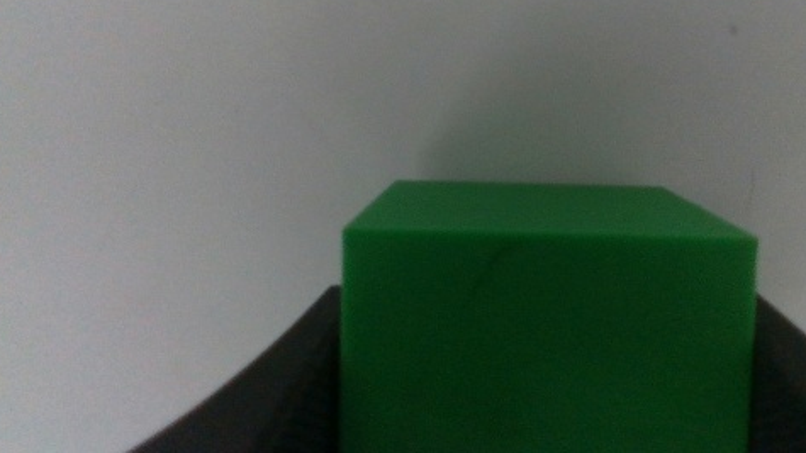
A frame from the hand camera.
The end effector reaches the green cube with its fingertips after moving 1 millimetre right, 18 millimetres up and 15 millimetres back.
